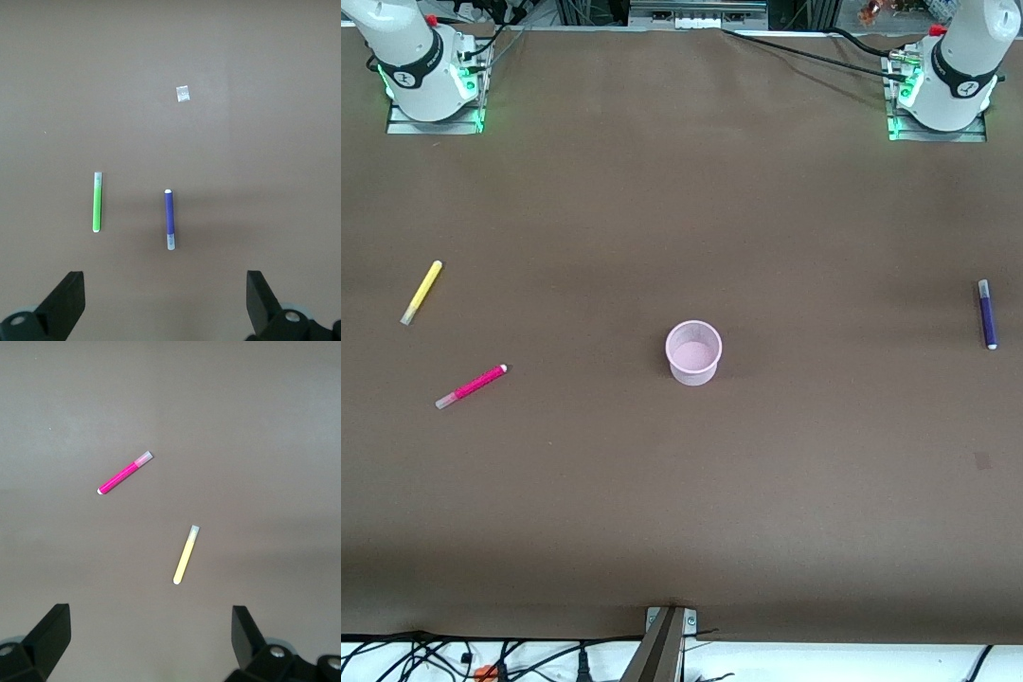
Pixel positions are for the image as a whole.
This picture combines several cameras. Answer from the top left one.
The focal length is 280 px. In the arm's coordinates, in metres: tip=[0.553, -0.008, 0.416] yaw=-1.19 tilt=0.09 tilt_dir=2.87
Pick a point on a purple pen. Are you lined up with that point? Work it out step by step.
Purple pen: at (169, 220)
Where the gripper would land: (188, 171)
Gap right in the image ≈ -0.043 m
Gap up in the image ≈ -0.103 m
Image right, in the arm's axes = (cos(yaw), sin(yaw)) = (cos(-1.19), sin(-1.19)) = (0.372, -0.928)
Image up, in the arm's axes = (-sin(yaw), cos(yaw)) = (0.928, 0.372)
Move = gap right * image right + gap up * image up = -0.043 * (0.372, -0.928) + (-0.103) * (0.928, 0.372) = (-0.112, 0.002) m
Target = tip + move = (0.553, -0.008) + (-0.112, 0.002) = (0.441, -0.006) m
Distance to move = sqrt((-0.112)^2 + 0.002^2) = 0.112 m
Lined up (within 0.02 m)? 0.112 >= 0.02, so no
